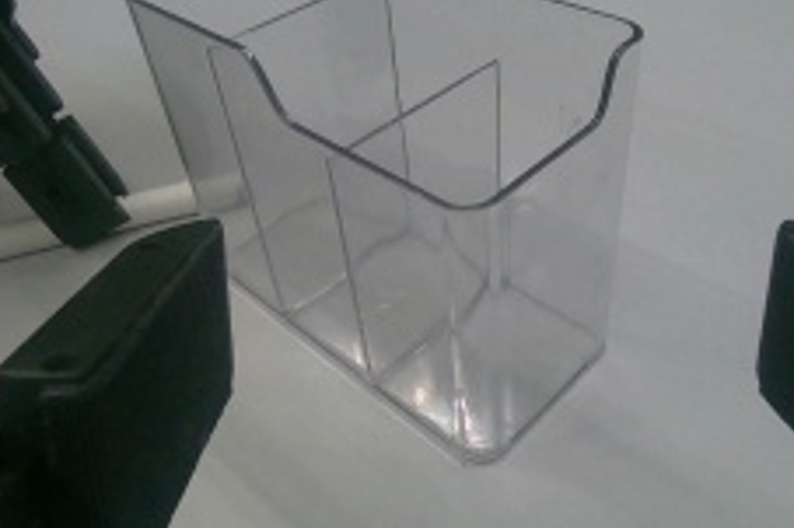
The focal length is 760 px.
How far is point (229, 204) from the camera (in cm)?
22.6
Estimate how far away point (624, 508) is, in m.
0.187
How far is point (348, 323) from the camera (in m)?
0.207
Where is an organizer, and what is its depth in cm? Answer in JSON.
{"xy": [421, 257], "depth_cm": 16.1}
